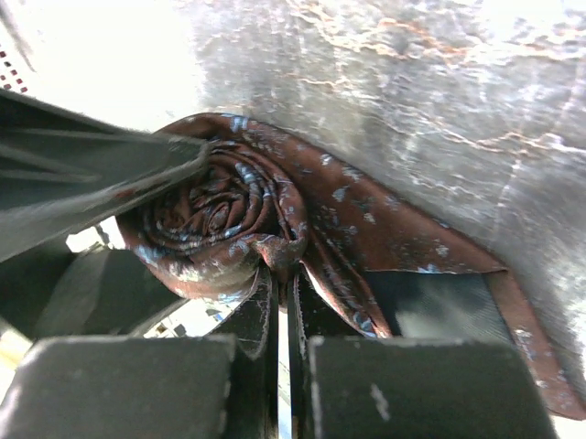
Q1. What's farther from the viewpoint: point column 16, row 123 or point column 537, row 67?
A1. Point column 16, row 123

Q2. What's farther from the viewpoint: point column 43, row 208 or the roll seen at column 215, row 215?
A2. The roll seen at column 215, row 215

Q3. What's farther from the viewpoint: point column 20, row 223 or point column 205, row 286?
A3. Point column 205, row 286

